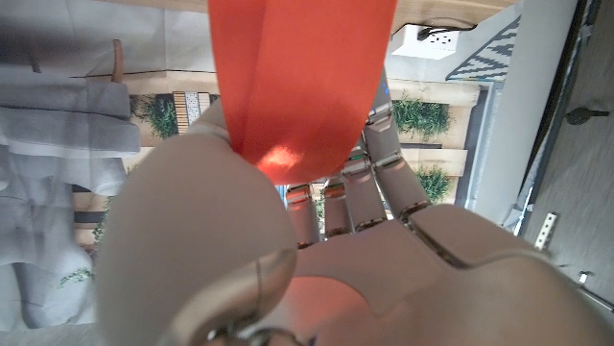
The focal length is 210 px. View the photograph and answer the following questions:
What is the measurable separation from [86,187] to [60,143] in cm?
13.7

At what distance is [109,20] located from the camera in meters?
0.552

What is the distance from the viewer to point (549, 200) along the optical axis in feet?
5.124

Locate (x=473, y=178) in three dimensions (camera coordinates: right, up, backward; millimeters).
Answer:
(662, 6, -836)

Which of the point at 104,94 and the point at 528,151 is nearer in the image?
the point at 104,94

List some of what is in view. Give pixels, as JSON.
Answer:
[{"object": "ribbon", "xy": [301, 78]}]

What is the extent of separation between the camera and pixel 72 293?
688 millimetres

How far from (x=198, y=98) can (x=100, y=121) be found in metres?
0.269

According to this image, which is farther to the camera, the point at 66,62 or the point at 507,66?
the point at 507,66

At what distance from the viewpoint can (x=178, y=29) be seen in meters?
0.549

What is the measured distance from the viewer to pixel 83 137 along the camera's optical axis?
59.0 cm

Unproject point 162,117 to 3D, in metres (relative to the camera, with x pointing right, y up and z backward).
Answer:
(-0.382, 0.154, -0.575)

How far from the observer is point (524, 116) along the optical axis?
155.6 centimetres

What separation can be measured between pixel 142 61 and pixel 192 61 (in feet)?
0.438

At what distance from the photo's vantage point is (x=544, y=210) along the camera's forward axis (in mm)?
1589

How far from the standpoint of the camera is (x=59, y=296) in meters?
0.684

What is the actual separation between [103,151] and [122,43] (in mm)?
267

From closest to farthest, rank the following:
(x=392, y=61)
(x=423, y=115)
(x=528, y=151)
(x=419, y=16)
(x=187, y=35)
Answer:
1. (x=419, y=16)
2. (x=187, y=35)
3. (x=392, y=61)
4. (x=423, y=115)
5. (x=528, y=151)
